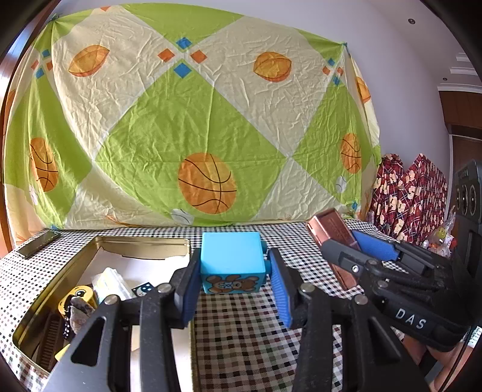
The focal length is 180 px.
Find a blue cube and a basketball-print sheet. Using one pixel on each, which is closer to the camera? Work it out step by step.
Blue cube: pixel (233, 267), depth: about 10.1 cm
Basketball-print sheet: pixel (146, 115), depth: about 36.9 cm
Comparison: 10.1 < 36.9
Answer: blue cube
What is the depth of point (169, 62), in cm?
35.0
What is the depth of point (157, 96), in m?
0.368
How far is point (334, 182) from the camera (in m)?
0.590
